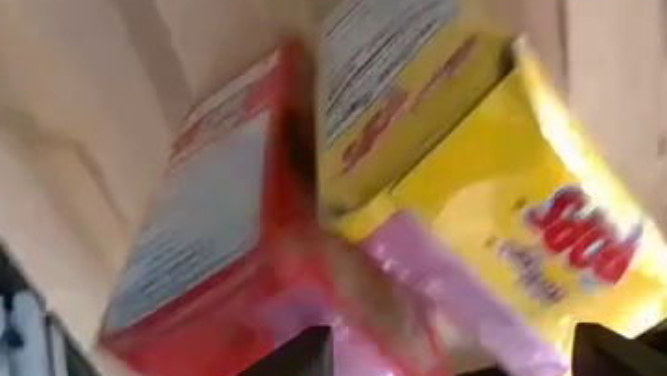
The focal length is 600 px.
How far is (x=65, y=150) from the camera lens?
224mm

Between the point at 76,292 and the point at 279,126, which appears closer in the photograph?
the point at 279,126

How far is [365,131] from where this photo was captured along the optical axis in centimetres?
11.9

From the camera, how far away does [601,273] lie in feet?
0.33

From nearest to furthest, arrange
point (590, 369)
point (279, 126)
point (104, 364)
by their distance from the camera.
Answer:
point (590, 369) < point (279, 126) < point (104, 364)

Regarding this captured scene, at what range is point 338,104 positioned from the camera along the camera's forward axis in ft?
0.46

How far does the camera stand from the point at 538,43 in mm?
205

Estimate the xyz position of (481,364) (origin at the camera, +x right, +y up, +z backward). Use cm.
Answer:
(7.3, -8.6, -27.9)

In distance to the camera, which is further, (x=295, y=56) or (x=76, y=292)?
(x=76, y=292)

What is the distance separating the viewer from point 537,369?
11.2cm

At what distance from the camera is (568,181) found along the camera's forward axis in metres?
0.10

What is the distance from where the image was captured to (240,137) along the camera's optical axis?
0.493 ft

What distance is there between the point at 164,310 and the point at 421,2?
9.1cm

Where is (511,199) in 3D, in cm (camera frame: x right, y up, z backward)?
(3.0, -0.2, -9.8)

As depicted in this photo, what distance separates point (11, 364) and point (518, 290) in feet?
0.74

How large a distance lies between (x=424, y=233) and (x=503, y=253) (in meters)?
0.01

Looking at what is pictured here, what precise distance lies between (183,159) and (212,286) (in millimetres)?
64

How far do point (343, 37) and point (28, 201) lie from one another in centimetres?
14.0

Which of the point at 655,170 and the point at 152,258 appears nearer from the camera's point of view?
the point at 152,258

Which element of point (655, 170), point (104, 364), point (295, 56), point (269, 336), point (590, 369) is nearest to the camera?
point (590, 369)

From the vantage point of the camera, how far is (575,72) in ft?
0.69

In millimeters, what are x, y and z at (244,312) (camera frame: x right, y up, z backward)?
(-16, -23, -109)

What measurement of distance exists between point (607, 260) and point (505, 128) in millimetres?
30
